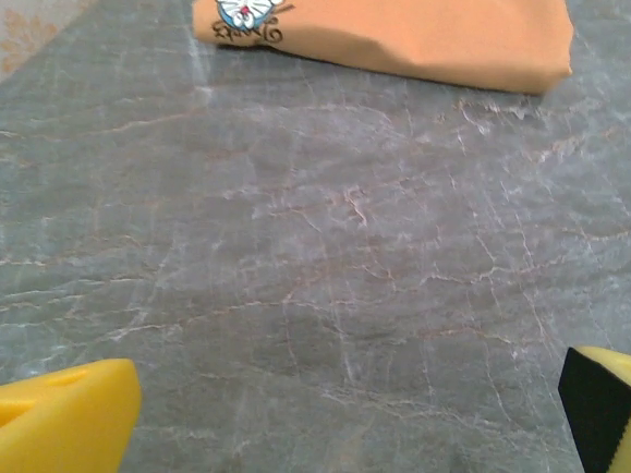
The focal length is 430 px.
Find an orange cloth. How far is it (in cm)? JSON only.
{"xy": [471, 17], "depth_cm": 23.4}
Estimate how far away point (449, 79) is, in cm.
23.7
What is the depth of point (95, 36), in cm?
28.1
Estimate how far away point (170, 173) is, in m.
0.207
